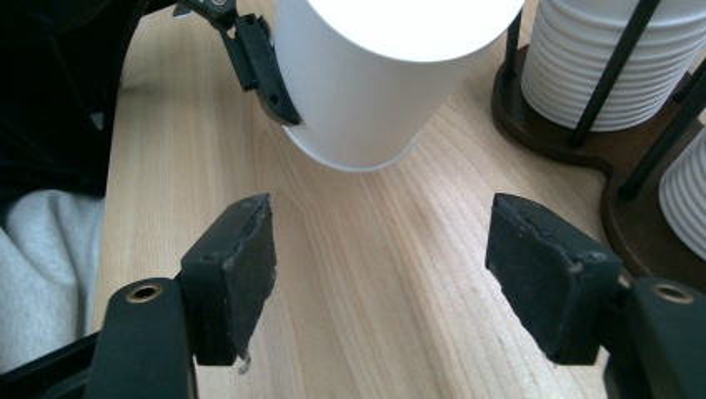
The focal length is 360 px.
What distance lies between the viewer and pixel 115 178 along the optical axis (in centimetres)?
27.5

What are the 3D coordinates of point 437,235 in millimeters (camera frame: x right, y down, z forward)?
(46, 20, 198)

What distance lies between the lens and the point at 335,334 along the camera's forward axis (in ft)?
0.589

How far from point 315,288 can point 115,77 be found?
0.268 metres

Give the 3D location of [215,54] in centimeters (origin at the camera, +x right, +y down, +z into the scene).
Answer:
(-12.9, -13.8, 34.1)

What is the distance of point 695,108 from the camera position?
5.19 inches

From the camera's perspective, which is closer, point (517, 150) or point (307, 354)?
point (307, 354)

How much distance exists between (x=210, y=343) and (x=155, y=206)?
0.214 m

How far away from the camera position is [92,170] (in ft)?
1.008

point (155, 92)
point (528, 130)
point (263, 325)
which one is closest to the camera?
point (263, 325)

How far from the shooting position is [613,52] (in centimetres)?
15.2

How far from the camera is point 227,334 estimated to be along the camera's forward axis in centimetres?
6.8

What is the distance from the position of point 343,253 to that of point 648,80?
172 mm

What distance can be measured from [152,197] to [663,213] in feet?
0.987

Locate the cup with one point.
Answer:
[375,90]

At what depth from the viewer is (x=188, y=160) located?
0.269 meters

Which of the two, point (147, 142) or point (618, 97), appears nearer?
point (618, 97)

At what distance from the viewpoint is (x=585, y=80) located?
0.177 metres
